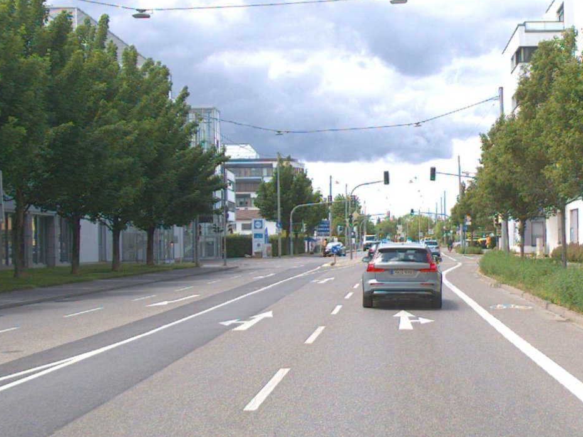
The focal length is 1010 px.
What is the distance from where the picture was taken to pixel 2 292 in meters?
34.7

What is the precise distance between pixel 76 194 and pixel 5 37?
12.8 metres

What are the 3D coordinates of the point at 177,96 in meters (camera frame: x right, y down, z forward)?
(-7.31, -7.52, 67.40)

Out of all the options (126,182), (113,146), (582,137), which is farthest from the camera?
(126,182)

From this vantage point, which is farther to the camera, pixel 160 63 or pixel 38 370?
pixel 160 63

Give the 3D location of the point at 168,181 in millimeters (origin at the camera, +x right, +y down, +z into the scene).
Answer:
(-7048, -2040, 59945)

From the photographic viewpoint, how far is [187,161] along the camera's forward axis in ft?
208

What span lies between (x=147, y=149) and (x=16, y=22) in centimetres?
1191

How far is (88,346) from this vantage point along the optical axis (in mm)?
15673

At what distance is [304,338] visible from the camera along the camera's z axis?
15.5m

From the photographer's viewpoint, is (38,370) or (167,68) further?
(167,68)

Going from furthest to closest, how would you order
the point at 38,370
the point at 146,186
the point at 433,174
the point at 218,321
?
1. the point at 433,174
2. the point at 146,186
3. the point at 218,321
4. the point at 38,370

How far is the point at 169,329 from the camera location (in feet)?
59.0

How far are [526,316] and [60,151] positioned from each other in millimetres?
27504

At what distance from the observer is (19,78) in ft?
120

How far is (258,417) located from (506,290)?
20565 mm

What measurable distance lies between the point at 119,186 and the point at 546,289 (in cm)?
3272

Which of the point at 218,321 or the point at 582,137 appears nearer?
the point at 218,321

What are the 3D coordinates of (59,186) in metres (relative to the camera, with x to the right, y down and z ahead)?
(-9.47, -1.25, 43.32)

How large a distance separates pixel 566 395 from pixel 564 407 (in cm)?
65

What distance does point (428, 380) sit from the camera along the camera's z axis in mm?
10797

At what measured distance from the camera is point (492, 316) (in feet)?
63.7

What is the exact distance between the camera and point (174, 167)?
56.3m
